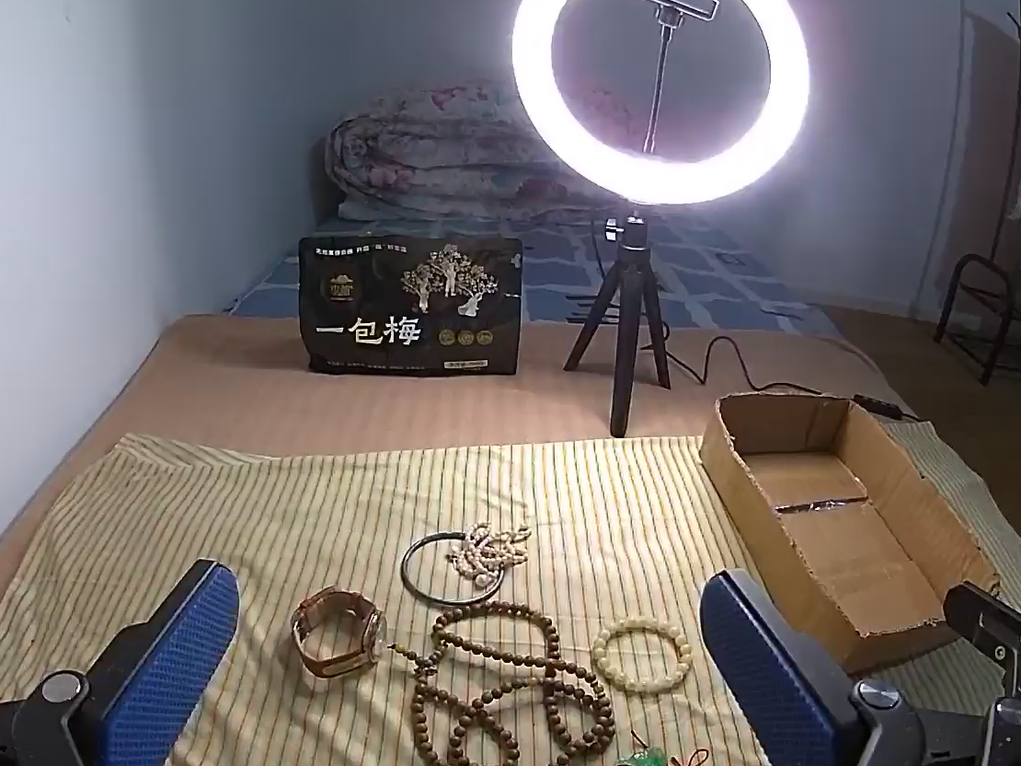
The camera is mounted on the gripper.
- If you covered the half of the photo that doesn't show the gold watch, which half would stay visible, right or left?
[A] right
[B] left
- B
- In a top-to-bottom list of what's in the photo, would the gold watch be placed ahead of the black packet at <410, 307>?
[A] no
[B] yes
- A
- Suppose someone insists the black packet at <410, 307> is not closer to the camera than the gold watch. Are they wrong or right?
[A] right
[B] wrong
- A
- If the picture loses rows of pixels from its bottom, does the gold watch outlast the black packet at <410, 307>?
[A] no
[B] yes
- A
